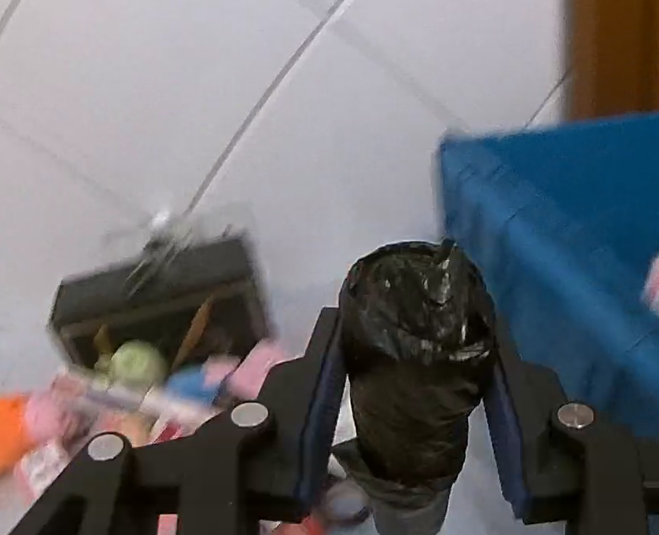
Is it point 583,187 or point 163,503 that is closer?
point 163,503

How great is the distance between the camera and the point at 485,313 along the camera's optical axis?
10.5cm

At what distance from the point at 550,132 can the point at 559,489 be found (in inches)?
22.02

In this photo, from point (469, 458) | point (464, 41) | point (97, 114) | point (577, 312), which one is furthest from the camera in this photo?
point (464, 41)

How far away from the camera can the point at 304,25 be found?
2.124ft

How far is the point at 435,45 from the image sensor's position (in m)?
0.706

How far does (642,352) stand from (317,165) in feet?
1.992

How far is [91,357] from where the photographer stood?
54.5 centimetres

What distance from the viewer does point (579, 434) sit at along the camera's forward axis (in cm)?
7.5

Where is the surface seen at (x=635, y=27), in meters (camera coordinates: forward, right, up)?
(0.641, 0.527, 0.411)

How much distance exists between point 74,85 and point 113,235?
0.244m

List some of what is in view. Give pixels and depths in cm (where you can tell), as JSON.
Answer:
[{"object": "blue bin", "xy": [567, 220]}, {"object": "black box", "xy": [166, 291], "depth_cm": 56.2}]

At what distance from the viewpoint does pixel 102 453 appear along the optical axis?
0.079m

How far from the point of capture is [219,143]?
2.316ft

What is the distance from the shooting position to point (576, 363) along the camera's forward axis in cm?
29.0

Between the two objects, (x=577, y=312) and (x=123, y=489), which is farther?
(x=577, y=312)

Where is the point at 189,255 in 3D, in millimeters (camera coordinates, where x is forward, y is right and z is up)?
(629, -187, 12)

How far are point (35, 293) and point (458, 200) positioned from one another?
715 millimetres
